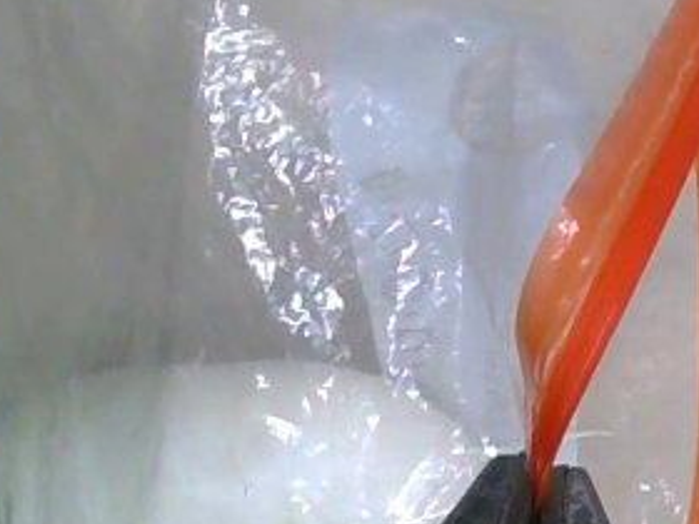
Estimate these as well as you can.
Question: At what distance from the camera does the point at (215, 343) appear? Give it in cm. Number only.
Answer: 33.8

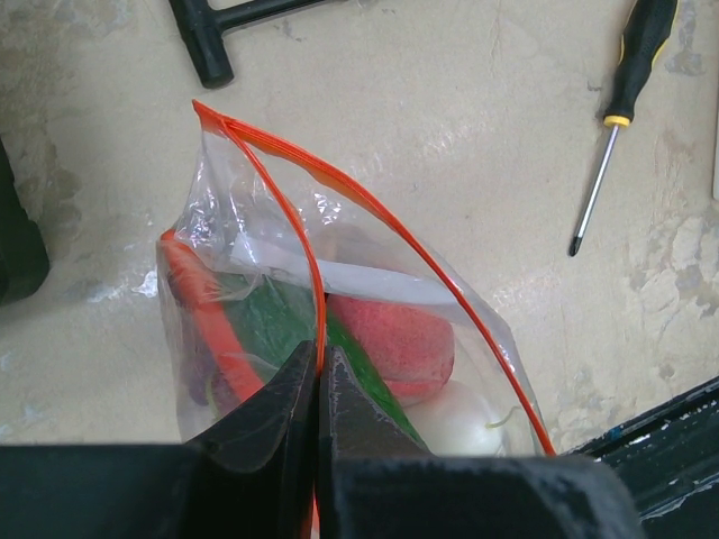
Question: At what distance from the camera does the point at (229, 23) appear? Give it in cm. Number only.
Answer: 30.4

